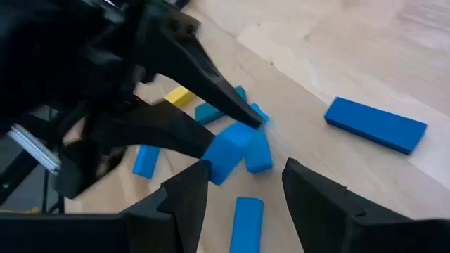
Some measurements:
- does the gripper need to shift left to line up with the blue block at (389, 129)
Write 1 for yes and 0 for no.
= 0
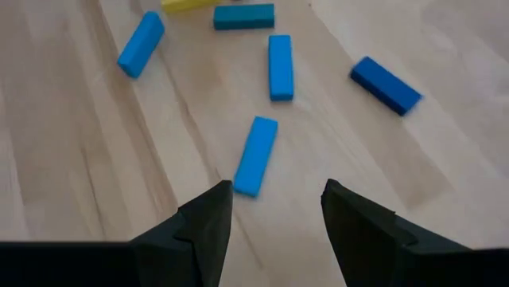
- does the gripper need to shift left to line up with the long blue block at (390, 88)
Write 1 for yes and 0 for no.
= 0
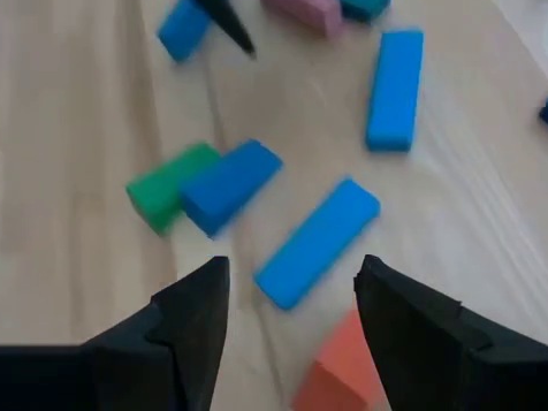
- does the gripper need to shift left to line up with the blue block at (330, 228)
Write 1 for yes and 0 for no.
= 0
